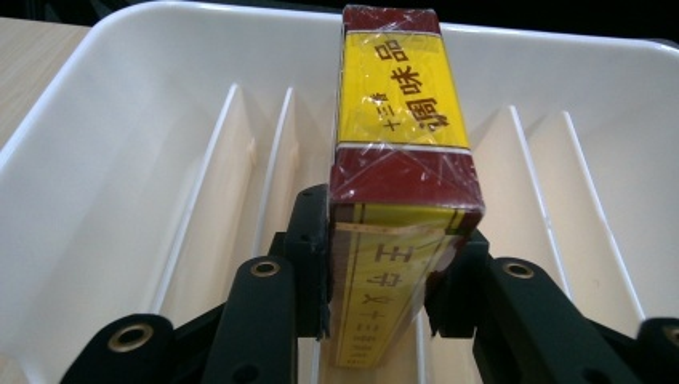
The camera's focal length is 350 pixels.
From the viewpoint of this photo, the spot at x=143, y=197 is 16 cm away.
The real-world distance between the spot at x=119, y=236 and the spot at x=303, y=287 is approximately 10 cm.
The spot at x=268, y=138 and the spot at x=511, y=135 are 12 cm apart.
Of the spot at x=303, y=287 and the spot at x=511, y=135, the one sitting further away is the spot at x=511, y=135.
